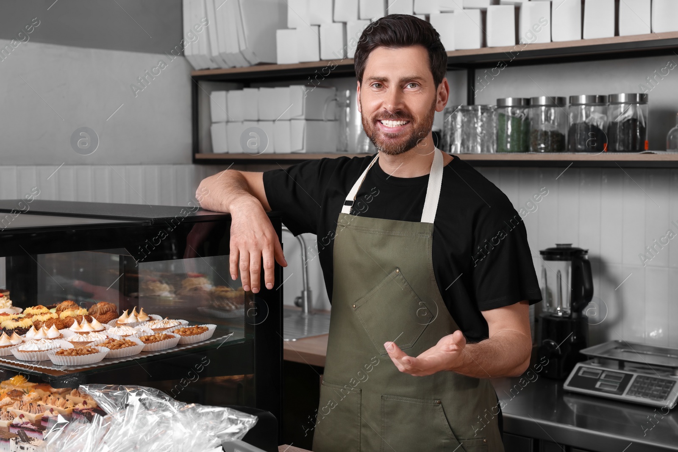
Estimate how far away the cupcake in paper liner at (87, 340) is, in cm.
114.1
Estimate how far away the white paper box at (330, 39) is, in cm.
273.4
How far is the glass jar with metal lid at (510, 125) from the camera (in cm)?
233.4
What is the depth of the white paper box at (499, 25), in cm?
229.5
